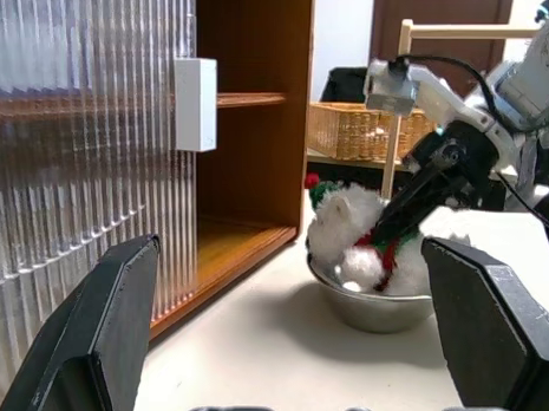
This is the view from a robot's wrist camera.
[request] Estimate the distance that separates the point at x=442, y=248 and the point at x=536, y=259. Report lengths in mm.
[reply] 477 mm
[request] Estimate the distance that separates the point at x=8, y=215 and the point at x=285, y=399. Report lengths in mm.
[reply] 176 mm
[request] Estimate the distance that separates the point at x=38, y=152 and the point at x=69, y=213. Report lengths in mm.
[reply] 35 mm
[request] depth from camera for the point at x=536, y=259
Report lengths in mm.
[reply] 507 mm
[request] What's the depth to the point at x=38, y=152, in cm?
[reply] 21.4 cm
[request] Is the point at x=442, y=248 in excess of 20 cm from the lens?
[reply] no
